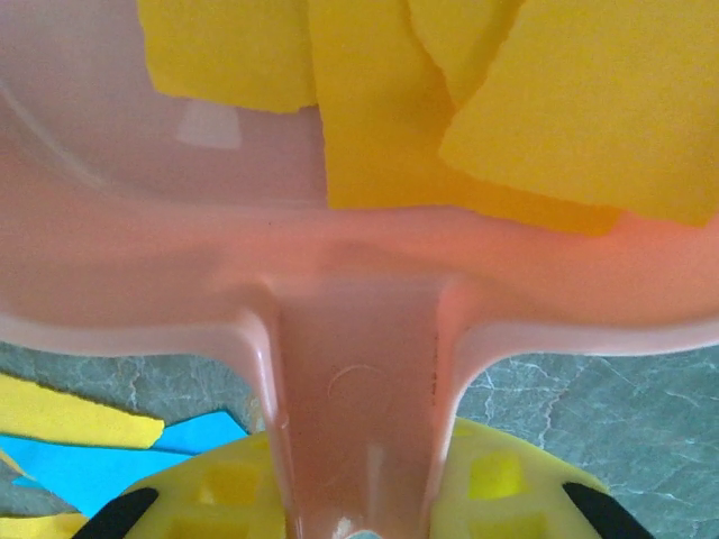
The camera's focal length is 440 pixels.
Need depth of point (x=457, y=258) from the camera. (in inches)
~2.7 inches

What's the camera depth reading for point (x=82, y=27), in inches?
~2.7 inches

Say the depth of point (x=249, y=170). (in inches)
~3.0 inches

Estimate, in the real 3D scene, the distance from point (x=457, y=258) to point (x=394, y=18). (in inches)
~1.4 inches

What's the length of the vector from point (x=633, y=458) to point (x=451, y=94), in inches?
~5.4 inches

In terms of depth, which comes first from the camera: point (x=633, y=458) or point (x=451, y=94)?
point (x=451, y=94)

